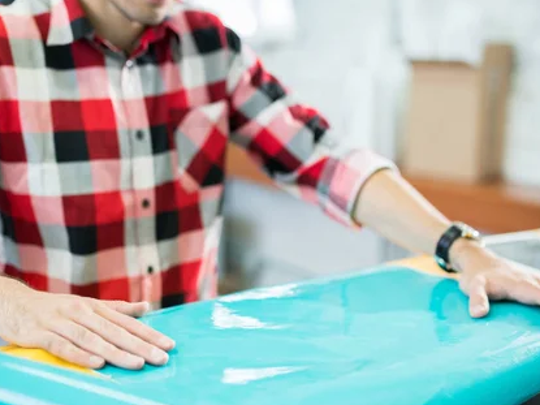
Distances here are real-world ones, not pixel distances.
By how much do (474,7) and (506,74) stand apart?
28cm

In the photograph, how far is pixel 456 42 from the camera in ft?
7.91

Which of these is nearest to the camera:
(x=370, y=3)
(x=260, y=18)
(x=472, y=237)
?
(x=472, y=237)

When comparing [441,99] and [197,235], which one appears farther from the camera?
[441,99]

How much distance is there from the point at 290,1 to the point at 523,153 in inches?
51.9

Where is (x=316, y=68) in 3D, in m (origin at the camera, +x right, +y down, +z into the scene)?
(0.21, -0.59, 3.03)

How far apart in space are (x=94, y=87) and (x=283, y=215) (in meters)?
2.08

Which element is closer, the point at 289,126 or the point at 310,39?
the point at 289,126

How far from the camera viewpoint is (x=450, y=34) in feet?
7.95

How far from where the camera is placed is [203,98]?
1376 mm

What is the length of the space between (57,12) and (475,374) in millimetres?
920

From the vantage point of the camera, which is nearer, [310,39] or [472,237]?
[472,237]

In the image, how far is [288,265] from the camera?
10.8 feet

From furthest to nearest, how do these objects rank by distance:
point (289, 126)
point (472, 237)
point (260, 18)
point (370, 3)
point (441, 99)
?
point (260, 18), point (370, 3), point (441, 99), point (289, 126), point (472, 237)

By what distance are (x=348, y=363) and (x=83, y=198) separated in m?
0.67

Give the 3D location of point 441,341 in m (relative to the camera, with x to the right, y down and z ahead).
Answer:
(0.20, 0.16, 0.81)

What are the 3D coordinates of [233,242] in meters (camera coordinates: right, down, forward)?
(-0.19, 0.21, 3.59)

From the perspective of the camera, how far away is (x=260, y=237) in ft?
11.2

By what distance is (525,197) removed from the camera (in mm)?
2042

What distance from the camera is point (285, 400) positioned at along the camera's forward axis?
642mm

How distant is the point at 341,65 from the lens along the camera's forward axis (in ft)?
9.55

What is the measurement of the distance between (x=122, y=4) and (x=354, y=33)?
5.84 ft

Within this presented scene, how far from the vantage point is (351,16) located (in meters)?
2.82
